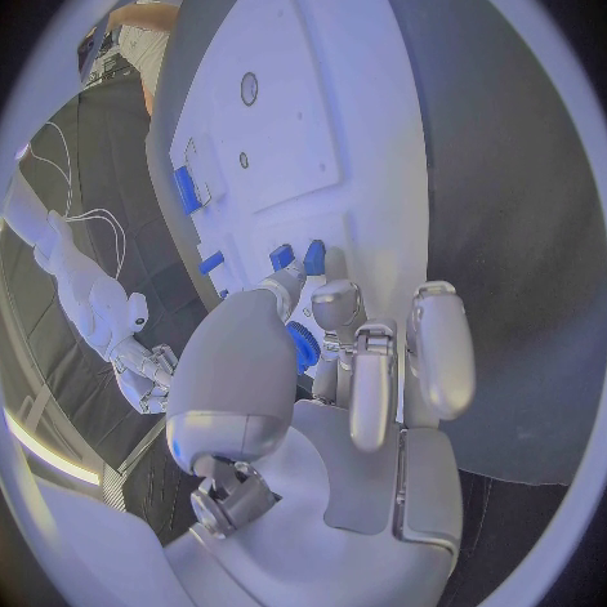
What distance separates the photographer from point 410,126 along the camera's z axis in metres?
0.062

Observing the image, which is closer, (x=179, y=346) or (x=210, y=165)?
(x=210, y=165)

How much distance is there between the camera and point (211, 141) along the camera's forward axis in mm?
153

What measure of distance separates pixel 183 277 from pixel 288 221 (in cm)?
107.8

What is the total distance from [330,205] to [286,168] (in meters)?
0.041

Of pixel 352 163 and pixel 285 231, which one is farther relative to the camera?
pixel 285 231

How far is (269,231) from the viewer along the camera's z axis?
0.163 meters

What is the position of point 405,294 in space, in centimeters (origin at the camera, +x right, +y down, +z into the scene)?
(7.0, -0.5, 10.8)

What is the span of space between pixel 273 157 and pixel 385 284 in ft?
0.375

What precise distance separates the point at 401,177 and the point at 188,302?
117.1cm

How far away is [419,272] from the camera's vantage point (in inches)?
3.73

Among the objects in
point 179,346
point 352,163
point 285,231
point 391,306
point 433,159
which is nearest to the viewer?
point 433,159

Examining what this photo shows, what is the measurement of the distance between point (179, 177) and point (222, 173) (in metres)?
0.101

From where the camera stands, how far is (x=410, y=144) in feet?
0.218

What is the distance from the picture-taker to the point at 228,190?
180 millimetres

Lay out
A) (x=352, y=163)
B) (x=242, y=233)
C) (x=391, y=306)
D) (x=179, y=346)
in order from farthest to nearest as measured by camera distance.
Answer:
(x=179, y=346), (x=242, y=233), (x=391, y=306), (x=352, y=163)

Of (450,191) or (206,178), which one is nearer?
(450,191)

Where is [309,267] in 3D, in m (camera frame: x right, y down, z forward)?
(0.005, -0.021, 0.126)

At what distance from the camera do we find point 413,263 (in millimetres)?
95

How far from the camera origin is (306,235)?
0.449 feet

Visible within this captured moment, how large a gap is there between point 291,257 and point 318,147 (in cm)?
7.7

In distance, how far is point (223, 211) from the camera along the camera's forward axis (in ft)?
0.691

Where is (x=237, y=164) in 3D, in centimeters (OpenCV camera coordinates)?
(-6.6, -11.0, 14.6)
